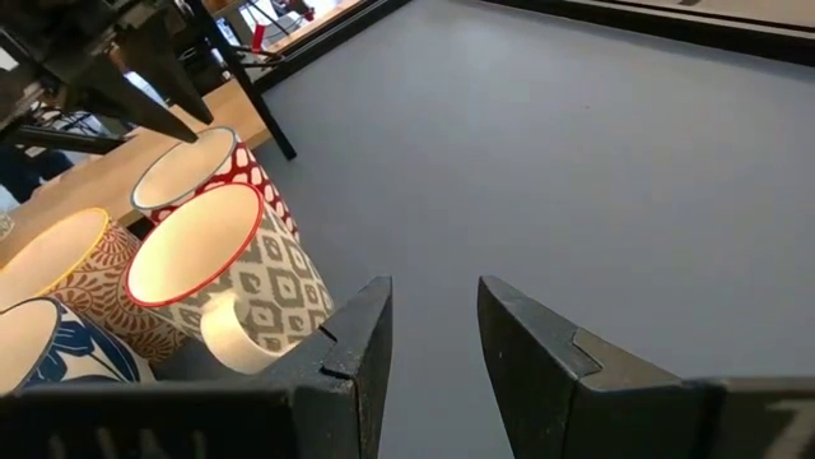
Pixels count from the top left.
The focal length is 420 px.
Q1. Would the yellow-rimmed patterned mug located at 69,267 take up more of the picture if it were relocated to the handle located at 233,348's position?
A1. yes

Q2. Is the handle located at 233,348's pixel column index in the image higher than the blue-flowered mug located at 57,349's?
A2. yes

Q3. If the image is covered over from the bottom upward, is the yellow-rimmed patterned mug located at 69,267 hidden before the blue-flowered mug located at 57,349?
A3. no

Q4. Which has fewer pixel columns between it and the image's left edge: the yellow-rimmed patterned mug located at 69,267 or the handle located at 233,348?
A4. the yellow-rimmed patterned mug

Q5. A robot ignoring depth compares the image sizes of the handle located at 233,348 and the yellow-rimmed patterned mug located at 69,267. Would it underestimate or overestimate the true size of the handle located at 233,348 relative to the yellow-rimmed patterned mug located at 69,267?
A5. overestimate

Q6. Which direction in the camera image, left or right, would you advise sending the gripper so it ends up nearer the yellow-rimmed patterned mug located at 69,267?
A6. left

